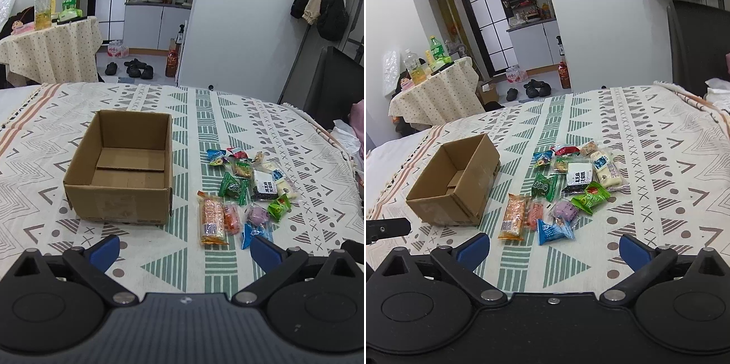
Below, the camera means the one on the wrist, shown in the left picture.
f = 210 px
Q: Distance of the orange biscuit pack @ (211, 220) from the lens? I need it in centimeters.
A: About 33.3cm from the camera.
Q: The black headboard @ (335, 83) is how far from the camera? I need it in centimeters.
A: Maybe 62.5cm.
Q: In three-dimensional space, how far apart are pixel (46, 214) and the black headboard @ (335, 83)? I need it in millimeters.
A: Around 1052mm.
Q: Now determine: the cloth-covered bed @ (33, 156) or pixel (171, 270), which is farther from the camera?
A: The cloth-covered bed @ (33, 156) is the more distant one.
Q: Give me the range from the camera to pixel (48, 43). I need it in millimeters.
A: Somewhere near 597mm.
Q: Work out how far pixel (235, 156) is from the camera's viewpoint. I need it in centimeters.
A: Around 44.7cm.
